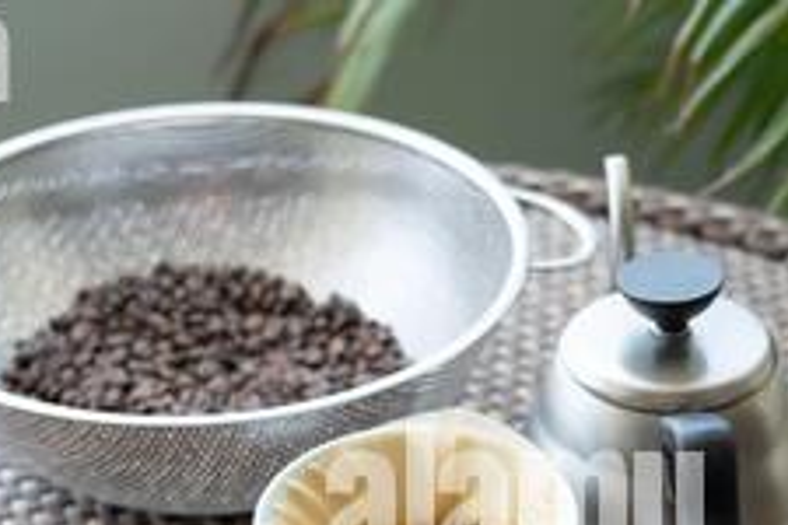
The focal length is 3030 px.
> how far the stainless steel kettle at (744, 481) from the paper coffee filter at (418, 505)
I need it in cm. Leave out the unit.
11.0
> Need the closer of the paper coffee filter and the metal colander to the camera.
paper coffee filter
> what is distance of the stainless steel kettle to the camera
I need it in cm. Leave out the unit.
101.8
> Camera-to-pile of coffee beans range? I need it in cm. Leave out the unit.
116.4
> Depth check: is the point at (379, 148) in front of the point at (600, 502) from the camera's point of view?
nope
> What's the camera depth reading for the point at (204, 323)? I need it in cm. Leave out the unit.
117.6
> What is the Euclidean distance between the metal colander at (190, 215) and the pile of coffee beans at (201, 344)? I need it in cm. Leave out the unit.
8.9
